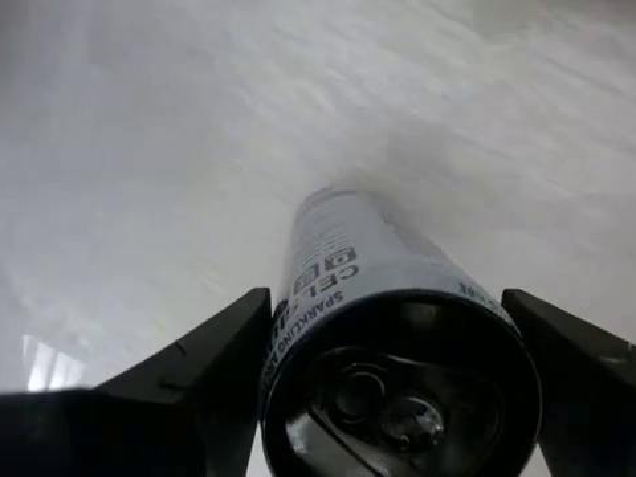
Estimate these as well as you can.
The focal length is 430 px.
Under 0.07 m from my fingertips to the can? True or false? True
